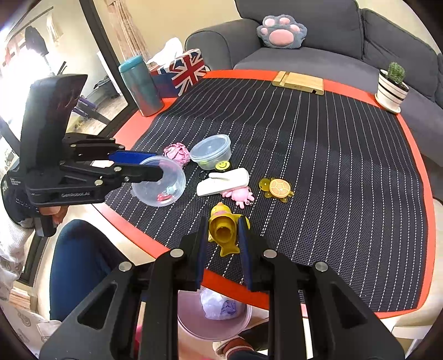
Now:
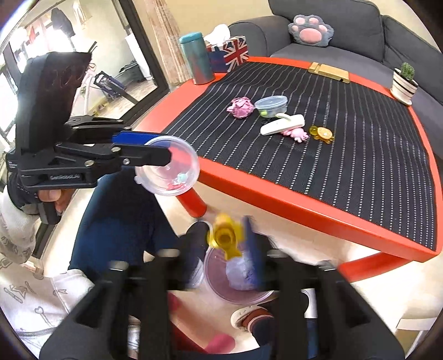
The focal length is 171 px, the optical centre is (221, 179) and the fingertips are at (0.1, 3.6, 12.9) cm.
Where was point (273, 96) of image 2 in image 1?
[217, 136]
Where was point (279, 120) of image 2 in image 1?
[215, 180]
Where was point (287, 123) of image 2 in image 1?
[225, 184]
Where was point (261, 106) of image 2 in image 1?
[197, 157]
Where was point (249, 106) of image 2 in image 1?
[184, 155]
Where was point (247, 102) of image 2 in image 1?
[181, 151]
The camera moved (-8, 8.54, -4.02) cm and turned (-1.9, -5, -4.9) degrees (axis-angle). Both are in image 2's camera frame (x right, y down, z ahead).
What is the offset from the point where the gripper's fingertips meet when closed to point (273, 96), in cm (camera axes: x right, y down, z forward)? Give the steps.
Same point in image 1: (217, 136)
Lens distortion: too large to triangulate
Estimated depth ≈ 28.6 cm
Right of the camera ≈ 10.0 cm
Down from the camera ≈ -15.7 cm
From the fingertips = (right, down, depth) - fingertips = (10.0, -15.7, 28.6) - (0.1, 3.6, 12.9) = (9.9, -19.3, 15.7) cm
Is that point where the fingertips would close? no
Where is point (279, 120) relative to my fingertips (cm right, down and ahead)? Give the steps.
Same point in image 1: (215, 180)
Lens distortion: too large to triangulate
Estimated depth ≈ 25.2 cm
Right of the camera ≈ 9.4 cm
Down from the camera ≈ -9.4 cm
From the fingertips = (right, down, depth) - fingertips = (9.4, -9.4, 25.2) - (0.1, 3.6, 12.9) = (9.3, -13.0, 12.3) cm
Is that point where the fingertips would close? no
